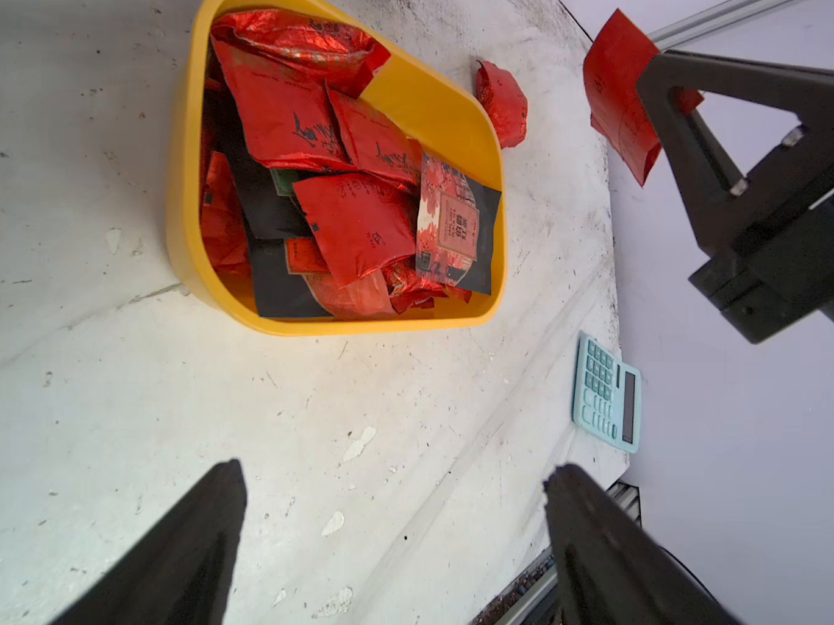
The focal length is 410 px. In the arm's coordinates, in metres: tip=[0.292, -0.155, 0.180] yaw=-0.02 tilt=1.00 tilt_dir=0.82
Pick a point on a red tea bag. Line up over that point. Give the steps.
Red tea bag: pixel (283, 108)
Where the gripper would land: (163, 412)
Error right in the picture ≈ 0.015 m
Error up in the picture ≈ 0.132 m
Picture right, in the arm's axes = (cos(yaw), sin(yaw)) = (cos(-0.02), sin(-0.02)) = (1.000, -0.020)
Picture up, in the arm's axes = (-sin(yaw), cos(yaw)) = (0.020, 1.000)
Move = error right * picture right + error up * picture up = 0.015 * (1.000, -0.020) + 0.132 * (0.020, 1.000) = (0.018, 0.132) m
Goal = tip + move = (0.292, -0.155) + (0.018, 0.132) = (0.310, -0.023) m
Length of the move = sqrt(0.018^2 + 0.132^2) = 0.133 m
Lined up to begin with (within 0.02 m)? 0.133 >= 0.02, so no
